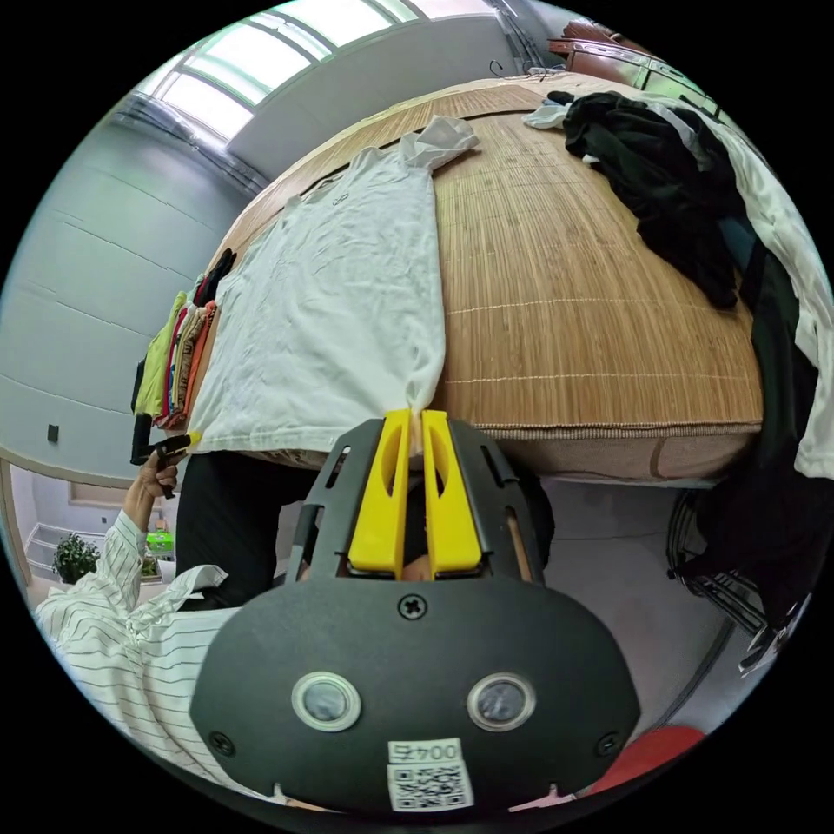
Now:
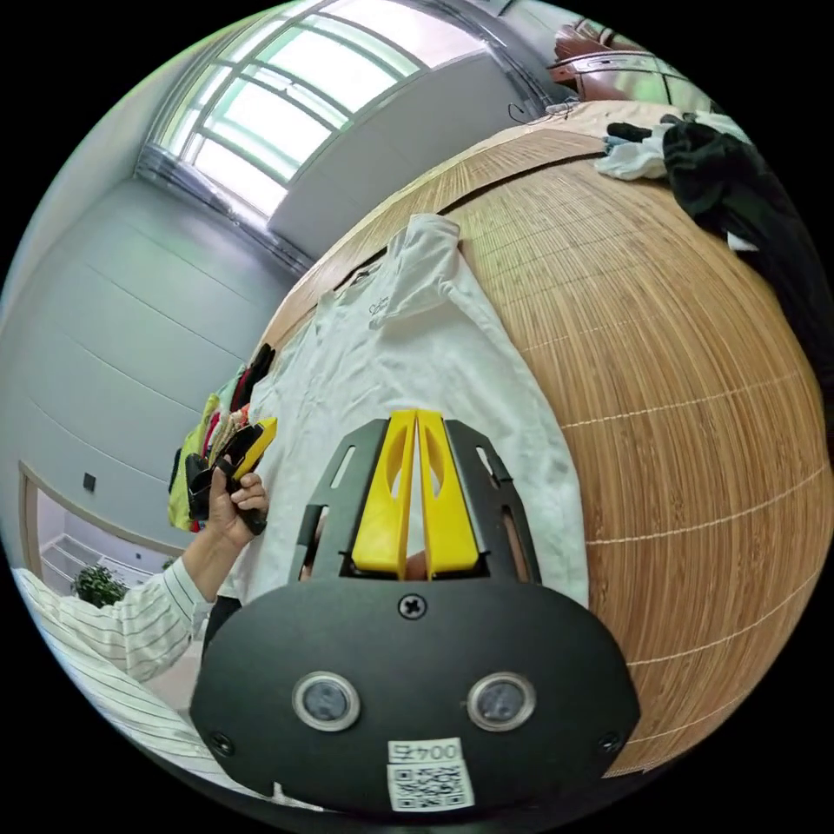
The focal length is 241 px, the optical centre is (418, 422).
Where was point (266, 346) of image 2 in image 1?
[227, 250]
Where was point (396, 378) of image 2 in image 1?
[350, 230]
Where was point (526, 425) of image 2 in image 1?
[417, 229]
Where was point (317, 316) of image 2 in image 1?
[284, 215]
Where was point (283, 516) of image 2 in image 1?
[258, 336]
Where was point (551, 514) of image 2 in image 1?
[424, 254]
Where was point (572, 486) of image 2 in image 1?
[435, 242]
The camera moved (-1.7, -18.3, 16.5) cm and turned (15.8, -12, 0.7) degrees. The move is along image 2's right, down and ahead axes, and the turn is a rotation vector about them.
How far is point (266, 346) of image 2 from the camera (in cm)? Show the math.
In image 1: (227, 250)
Lens distortion: too large to triangulate
Depth ~ 85.1 cm
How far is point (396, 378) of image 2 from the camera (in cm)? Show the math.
In image 1: (350, 230)
Lens distortion: too large to triangulate
Depth ~ 28.3 cm
